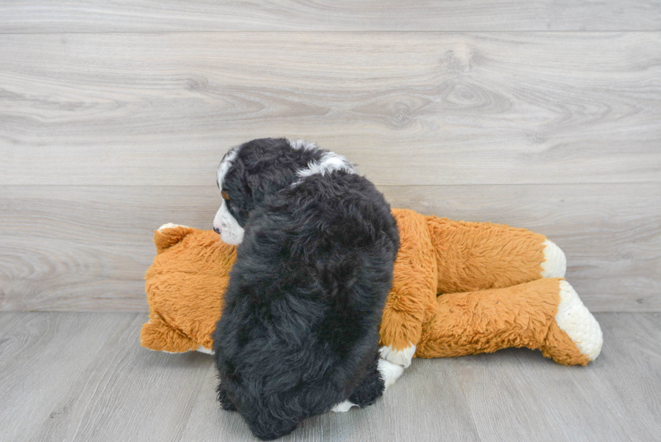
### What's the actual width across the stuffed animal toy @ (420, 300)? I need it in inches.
7.3 in wide.

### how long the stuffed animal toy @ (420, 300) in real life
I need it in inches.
close to 20.5 in

